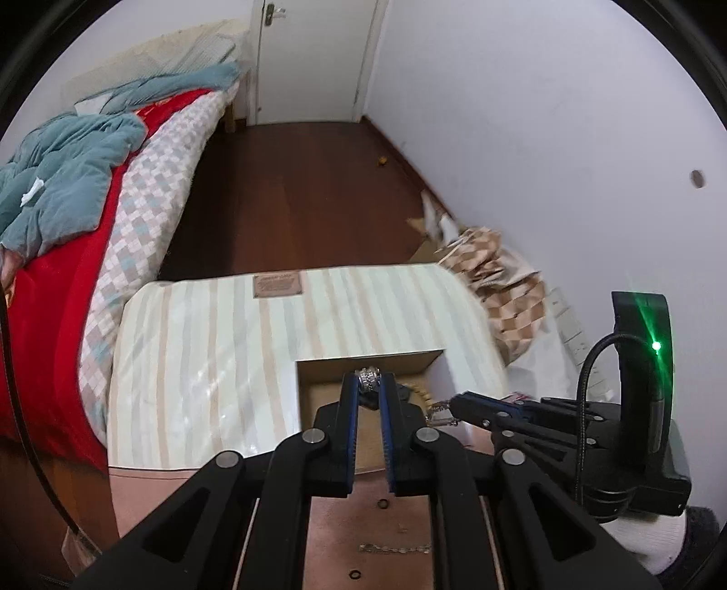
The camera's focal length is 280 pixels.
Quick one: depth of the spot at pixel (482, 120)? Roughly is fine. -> 89 centimetres
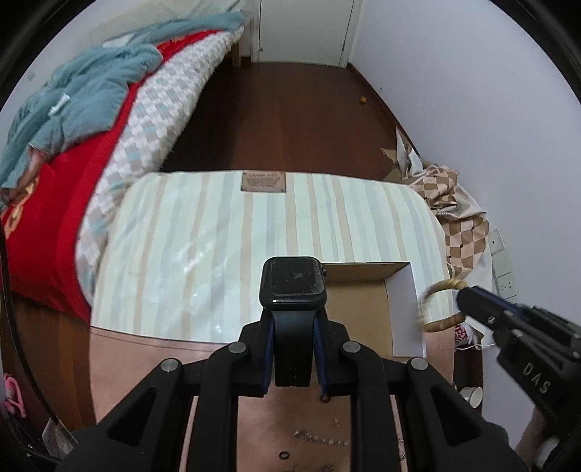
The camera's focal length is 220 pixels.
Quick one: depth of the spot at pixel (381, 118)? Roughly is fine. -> 132 centimetres
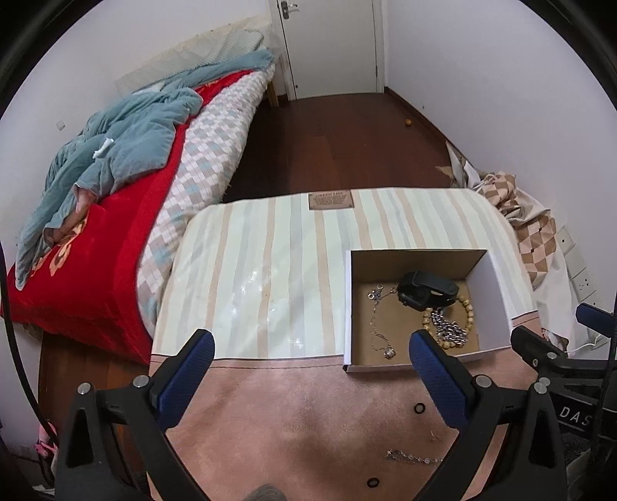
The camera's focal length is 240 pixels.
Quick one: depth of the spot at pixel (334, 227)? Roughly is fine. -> 36 centimetres
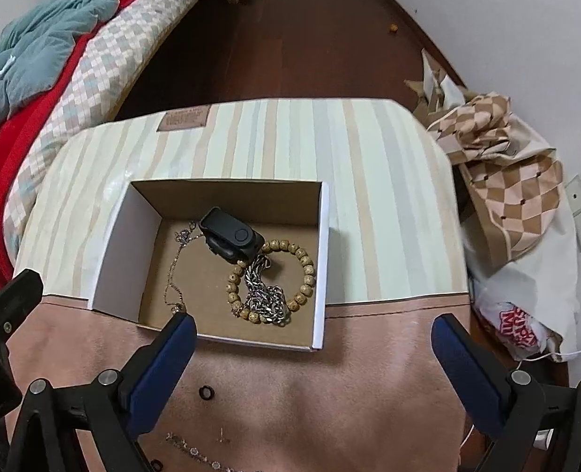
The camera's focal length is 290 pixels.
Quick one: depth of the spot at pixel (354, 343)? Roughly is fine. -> 23 centimetres
